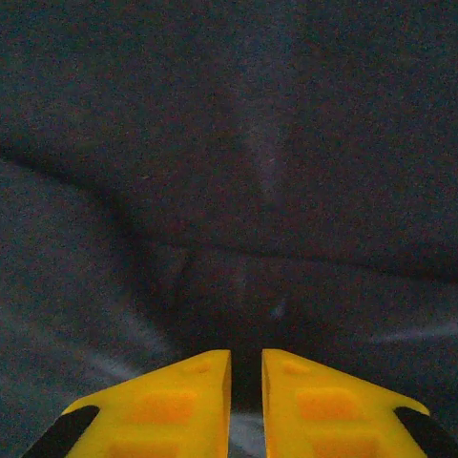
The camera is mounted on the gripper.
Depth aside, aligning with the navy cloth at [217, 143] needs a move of one centimetre to the left and five centimetres up.
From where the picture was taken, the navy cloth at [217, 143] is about nine centimetres away.
